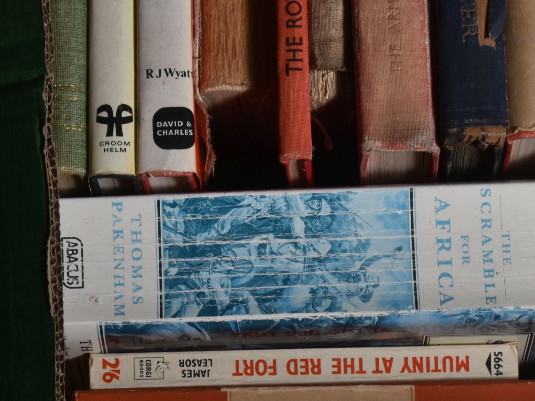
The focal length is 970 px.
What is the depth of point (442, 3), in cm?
37.4
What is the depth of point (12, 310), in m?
0.31
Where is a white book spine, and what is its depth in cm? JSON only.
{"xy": [305, 367], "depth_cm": 38.4}
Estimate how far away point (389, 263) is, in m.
0.38
